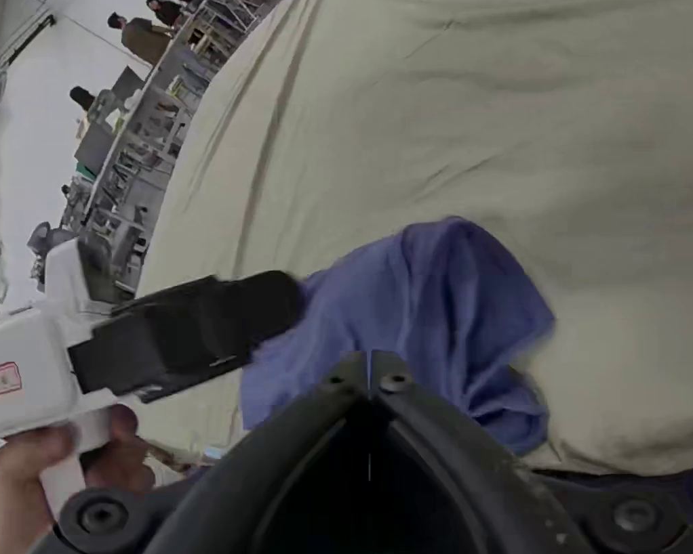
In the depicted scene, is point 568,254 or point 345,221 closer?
point 568,254

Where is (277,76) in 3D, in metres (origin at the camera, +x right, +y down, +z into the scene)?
(-0.164, -0.448, 0.781)

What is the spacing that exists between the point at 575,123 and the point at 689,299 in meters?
0.154

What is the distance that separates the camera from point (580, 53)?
240 millimetres

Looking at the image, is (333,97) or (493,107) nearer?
(493,107)

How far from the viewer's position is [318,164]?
1.647 ft

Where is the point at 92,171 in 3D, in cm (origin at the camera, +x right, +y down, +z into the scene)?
(-162.9, -57.6, 205.3)

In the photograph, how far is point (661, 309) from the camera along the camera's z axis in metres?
0.171

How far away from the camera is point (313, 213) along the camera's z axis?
47.0cm

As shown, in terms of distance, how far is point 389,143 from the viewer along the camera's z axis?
0.398 metres

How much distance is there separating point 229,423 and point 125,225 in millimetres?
2636

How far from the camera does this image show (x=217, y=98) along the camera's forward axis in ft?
4.055

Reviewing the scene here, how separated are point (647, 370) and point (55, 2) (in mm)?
10194

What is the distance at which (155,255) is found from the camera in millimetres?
1093

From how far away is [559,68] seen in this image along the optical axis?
25.3cm

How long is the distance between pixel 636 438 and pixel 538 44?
0.324 metres

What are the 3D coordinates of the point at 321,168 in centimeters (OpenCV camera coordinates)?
(-3.4, -14.1, 49.1)

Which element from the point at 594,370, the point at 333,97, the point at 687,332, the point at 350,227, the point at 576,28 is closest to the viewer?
the point at 687,332

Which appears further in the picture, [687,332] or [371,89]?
[371,89]

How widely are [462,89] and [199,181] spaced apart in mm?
815

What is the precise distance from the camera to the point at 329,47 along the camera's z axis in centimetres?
61.9

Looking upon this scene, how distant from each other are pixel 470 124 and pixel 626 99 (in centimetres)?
14.4

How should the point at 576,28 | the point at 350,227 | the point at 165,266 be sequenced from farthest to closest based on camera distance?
the point at 165,266, the point at 350,227, the point at 576,28
